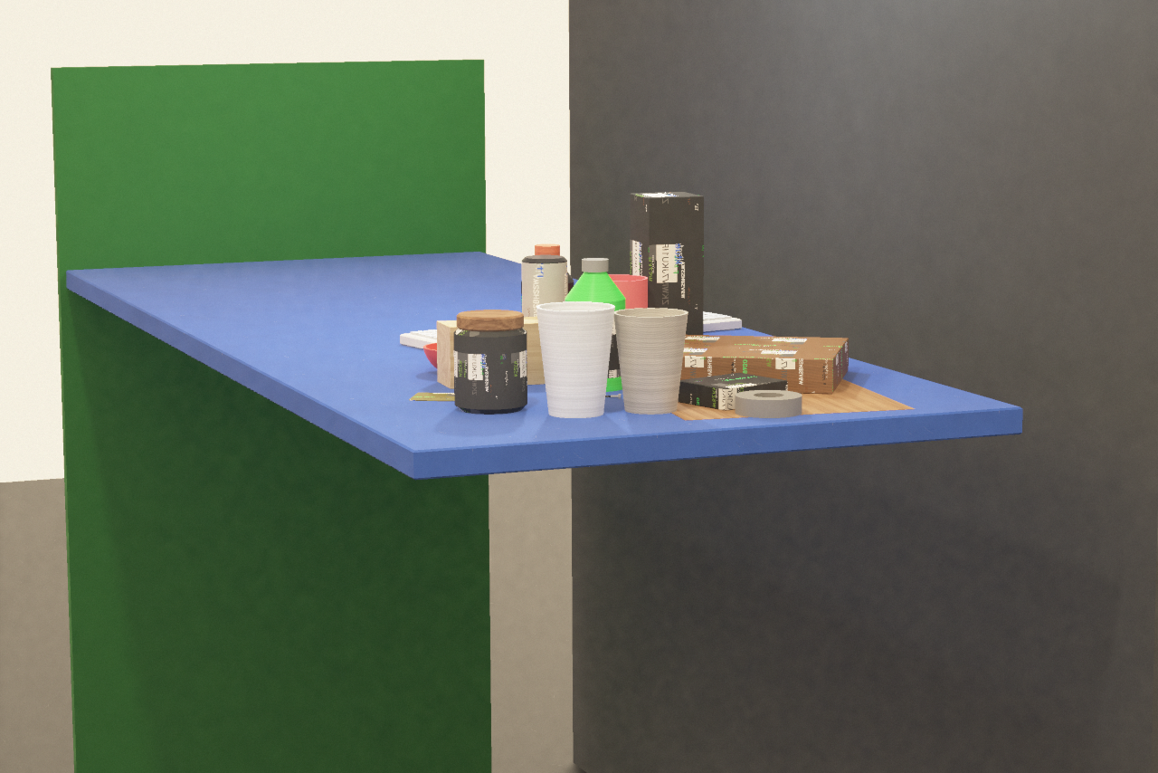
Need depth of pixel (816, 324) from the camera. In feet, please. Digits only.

12.5

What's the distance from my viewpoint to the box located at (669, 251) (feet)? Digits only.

10.8

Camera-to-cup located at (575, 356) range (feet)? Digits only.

9.6

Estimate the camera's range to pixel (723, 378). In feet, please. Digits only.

10.0

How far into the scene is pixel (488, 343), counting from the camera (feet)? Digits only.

9.7

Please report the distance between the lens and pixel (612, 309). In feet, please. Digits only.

9.6

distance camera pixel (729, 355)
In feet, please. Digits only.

10.2

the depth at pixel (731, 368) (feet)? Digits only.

10.2

